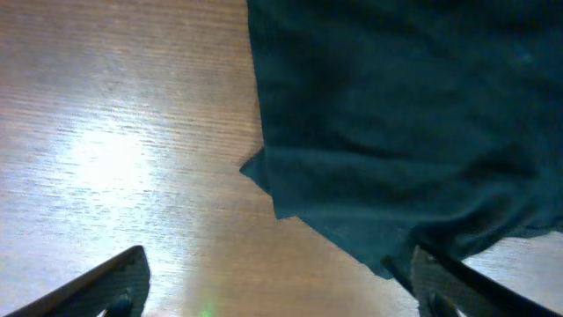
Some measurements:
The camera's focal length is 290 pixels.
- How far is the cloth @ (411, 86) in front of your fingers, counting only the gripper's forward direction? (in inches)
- 1.8 inches
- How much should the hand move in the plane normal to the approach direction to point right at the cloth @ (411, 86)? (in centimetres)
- right by 5.3 centimetres and up by 4.8 centimetres
